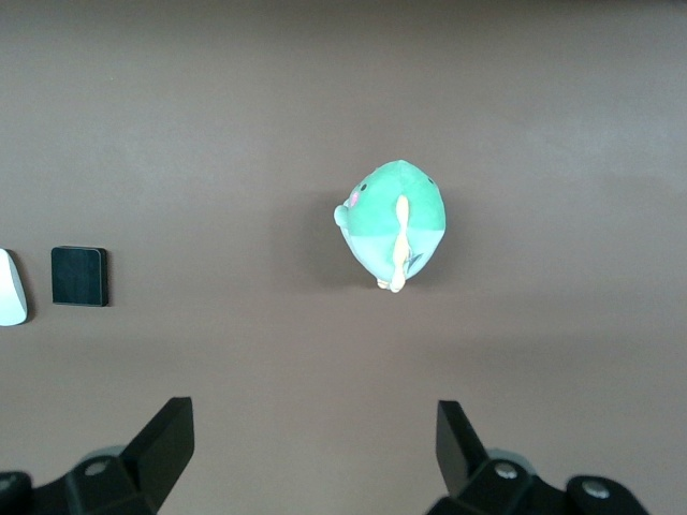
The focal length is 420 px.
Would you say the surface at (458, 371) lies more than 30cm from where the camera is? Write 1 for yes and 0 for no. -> 1
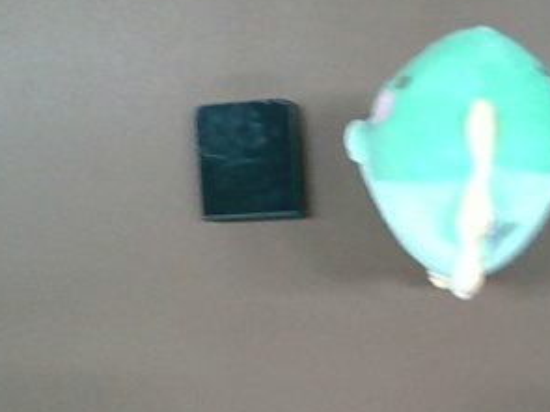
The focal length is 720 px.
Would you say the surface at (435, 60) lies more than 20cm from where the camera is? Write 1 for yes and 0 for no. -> 1
